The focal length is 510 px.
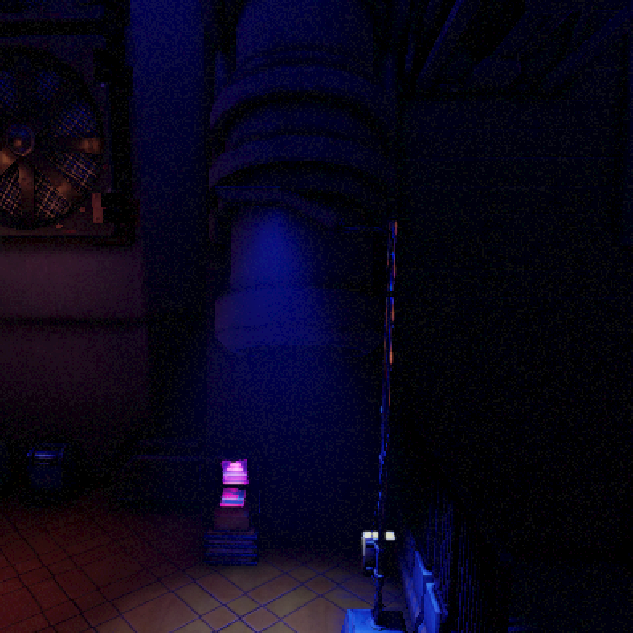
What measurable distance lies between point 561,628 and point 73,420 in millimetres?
11243

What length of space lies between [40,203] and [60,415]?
16.7 feet

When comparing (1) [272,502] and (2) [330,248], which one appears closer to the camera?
(2) [330,248]

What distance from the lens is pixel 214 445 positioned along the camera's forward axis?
32.3 ft

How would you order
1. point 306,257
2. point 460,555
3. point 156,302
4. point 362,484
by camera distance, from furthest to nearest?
1. point 156,302
2. point 362,484
3. point 306,257
4. point 460,555

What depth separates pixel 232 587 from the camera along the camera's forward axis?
827 cm

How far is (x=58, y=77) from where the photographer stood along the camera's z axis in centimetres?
1143

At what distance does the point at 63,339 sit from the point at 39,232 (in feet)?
8.73

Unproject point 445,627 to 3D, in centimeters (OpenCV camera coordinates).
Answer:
(158, 383, 602)

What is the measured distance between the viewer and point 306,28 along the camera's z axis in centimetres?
770

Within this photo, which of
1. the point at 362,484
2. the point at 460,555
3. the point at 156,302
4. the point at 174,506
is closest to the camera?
the point at 460,555

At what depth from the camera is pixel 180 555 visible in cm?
923

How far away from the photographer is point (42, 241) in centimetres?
1143

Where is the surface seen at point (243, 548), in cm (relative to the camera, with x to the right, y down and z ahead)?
(-133, 421, 883)

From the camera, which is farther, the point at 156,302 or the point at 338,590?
the point at 156,302

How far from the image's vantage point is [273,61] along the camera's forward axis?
7.44 metres

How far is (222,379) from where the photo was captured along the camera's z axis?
388 inches

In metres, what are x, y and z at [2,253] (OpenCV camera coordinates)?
(-7.52, -1.46, 12.16)

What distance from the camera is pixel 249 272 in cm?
731

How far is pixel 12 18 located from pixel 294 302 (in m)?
9.27

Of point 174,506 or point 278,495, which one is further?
point 174,506

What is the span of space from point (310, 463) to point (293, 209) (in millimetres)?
5909

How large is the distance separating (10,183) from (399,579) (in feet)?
38.0
